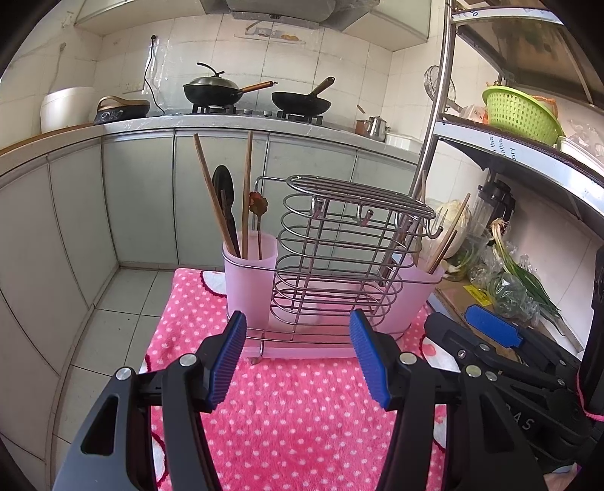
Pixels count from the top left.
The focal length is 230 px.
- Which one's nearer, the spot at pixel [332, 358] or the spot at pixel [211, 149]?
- the spot at pixel [332, 358]
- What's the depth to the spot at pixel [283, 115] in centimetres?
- about 106.7 cm
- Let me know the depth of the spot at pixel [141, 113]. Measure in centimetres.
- about 76.6 cm
